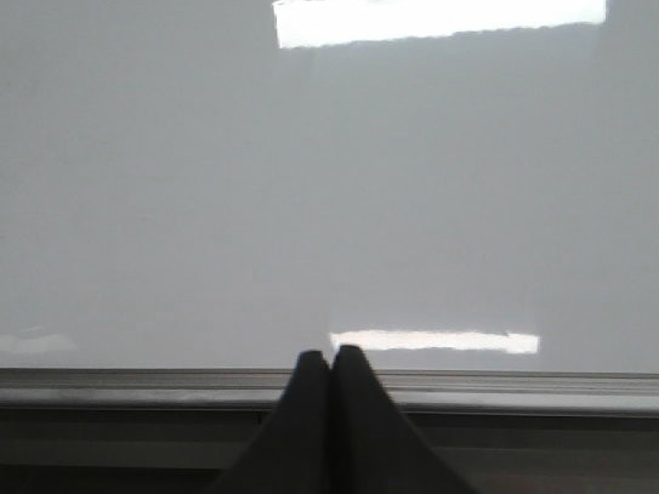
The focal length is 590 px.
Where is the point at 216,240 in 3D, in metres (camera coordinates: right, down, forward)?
(-0.065, -0.004, 0.345)

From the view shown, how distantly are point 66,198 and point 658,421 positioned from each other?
351 mm

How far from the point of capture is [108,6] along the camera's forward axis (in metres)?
0.381

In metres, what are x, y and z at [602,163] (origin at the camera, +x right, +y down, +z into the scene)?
(0.147, -0.045, 0.319)

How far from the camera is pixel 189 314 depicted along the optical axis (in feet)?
1.111

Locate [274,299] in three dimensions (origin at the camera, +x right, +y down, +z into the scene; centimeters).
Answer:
(-3.1, 2.9, 33.4)

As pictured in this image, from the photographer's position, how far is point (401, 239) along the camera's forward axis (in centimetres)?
32.9

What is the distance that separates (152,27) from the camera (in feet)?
1.228

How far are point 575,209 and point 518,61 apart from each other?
9.0 cm

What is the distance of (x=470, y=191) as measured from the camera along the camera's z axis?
327mm

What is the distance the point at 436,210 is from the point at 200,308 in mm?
144

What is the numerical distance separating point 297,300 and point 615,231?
0.173 metres

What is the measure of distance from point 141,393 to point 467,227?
200 millimetres

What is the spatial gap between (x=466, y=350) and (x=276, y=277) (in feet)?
0.364

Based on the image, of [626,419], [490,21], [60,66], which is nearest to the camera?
[626,419]

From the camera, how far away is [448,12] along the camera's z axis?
34.3cm

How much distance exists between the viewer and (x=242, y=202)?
0.347 m

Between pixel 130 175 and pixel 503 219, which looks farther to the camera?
pixel 130 175

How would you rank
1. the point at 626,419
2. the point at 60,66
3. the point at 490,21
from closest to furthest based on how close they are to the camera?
the point at 626,419 < the point at 490,21 < the point at 60,66

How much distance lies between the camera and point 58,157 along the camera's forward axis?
36.9 cm

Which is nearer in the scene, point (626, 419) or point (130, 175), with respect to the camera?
point (626, 419)

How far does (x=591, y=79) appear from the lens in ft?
1.071

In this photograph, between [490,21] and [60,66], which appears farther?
[60,66]
